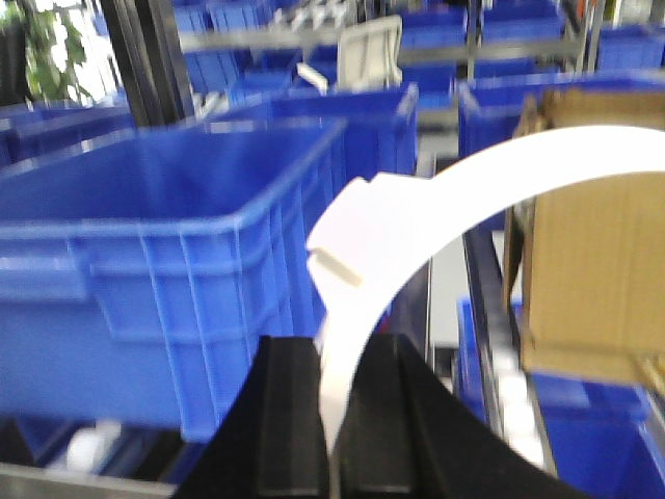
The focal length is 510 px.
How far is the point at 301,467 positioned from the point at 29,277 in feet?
1.047

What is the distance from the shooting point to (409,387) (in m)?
0.089

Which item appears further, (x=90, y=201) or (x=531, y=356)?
(x=90, y=201)

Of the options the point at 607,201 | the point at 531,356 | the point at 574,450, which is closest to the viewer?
the point at 607,201

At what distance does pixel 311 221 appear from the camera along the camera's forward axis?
0.478m

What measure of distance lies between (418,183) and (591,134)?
3.8cm

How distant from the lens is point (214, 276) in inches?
12.85

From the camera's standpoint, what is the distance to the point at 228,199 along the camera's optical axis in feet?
2.457

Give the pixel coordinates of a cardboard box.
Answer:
(592, 261)

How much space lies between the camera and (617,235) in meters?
0.371

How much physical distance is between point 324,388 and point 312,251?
0.032m

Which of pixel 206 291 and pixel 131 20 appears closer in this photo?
pixel 206 291

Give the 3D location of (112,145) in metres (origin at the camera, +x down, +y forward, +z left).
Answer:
(-0.117, 0.677, 0.285)

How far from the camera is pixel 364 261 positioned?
106 millimetres

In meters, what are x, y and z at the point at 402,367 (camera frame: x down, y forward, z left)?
(0.025, 0.097, -0.013)

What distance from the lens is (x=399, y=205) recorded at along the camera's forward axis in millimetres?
110

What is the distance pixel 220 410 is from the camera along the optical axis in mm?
362

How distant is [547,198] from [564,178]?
292 millimetres

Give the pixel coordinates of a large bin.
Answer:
(155, 229)
